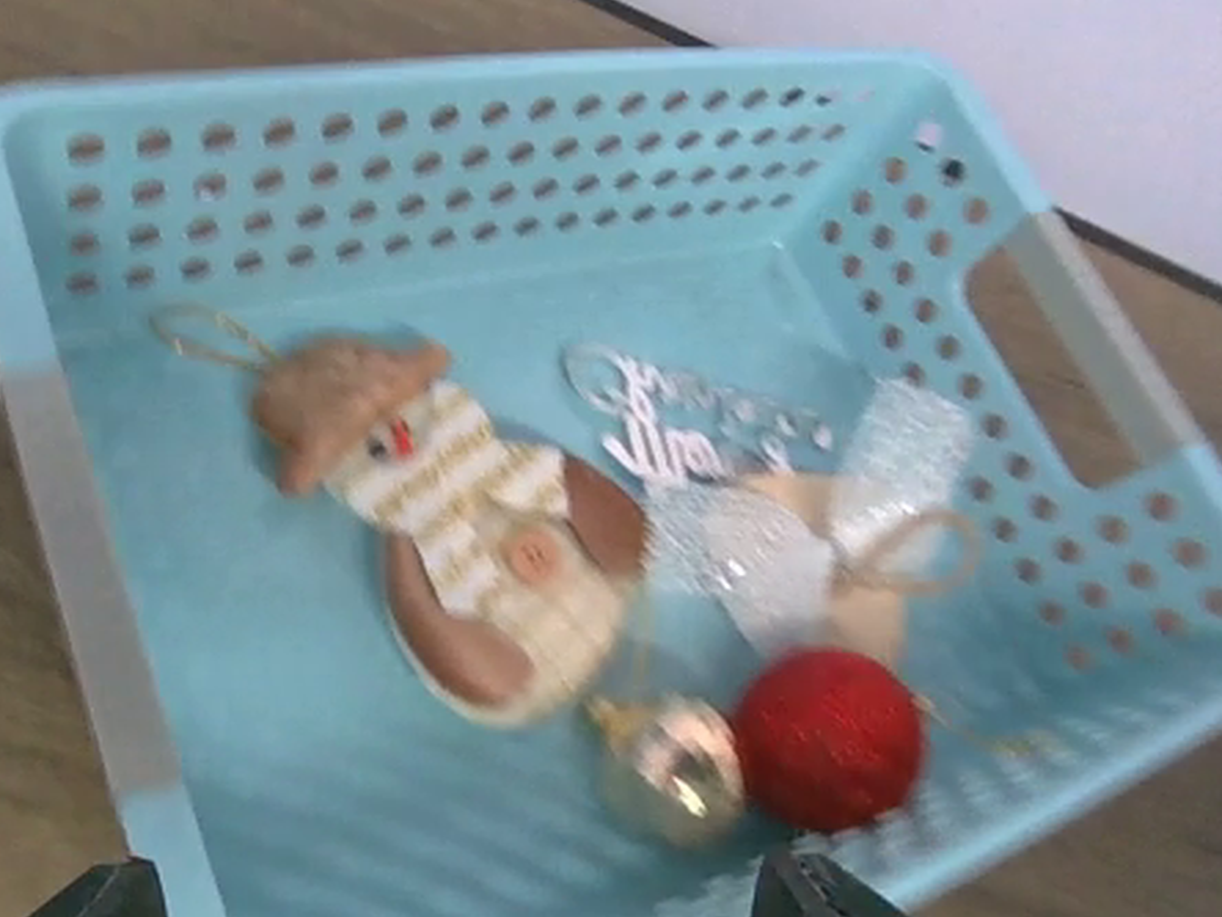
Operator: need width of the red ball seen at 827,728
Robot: ~1.8 inches.
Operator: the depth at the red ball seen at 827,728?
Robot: ~10.5 inches.
